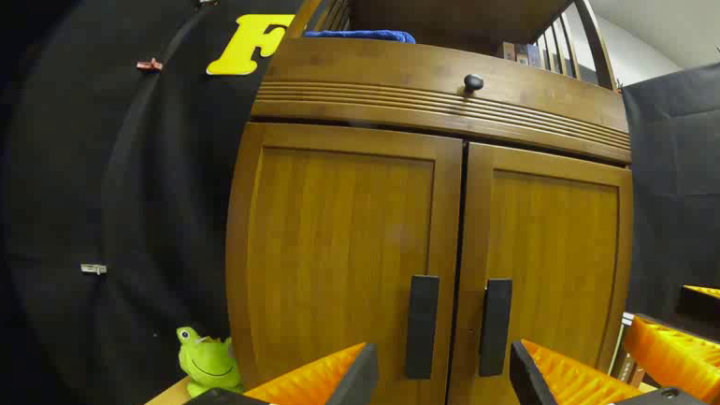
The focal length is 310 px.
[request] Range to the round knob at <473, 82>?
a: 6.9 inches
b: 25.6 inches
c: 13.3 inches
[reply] c
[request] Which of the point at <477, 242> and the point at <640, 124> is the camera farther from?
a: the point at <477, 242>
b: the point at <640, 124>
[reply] b
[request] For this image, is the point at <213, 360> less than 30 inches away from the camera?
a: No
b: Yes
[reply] b
